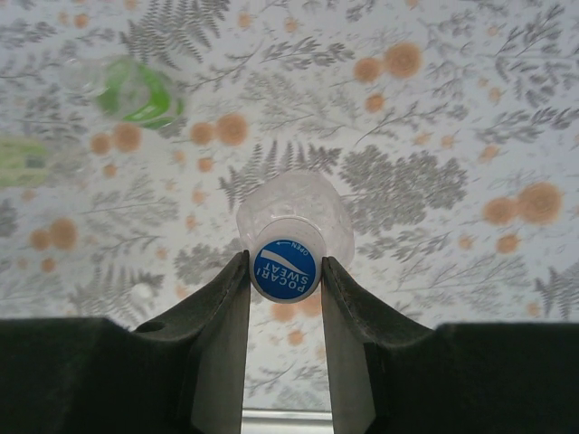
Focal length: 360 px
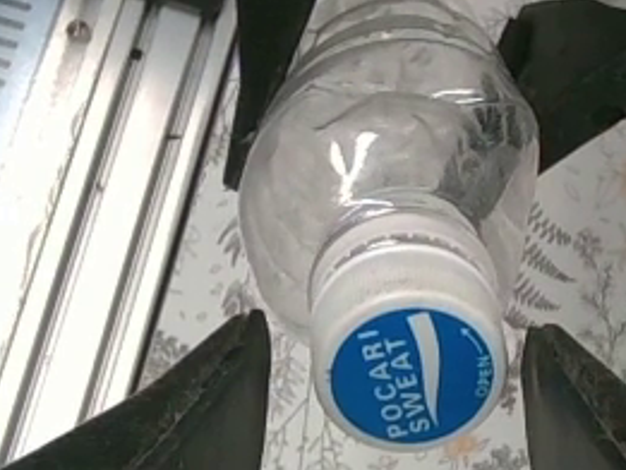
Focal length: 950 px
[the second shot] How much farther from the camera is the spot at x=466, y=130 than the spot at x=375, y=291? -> about 4.0 centimetres
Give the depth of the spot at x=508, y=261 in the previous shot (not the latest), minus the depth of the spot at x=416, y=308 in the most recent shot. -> 27.0 centimetres
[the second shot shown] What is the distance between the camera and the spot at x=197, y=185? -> about 50.0 centimetres
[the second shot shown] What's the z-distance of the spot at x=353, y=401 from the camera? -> about 14.1 centimetres
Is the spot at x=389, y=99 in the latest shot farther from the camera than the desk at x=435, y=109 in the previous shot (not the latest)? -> no
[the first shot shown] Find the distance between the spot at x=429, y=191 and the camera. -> about 41.1 centimetres
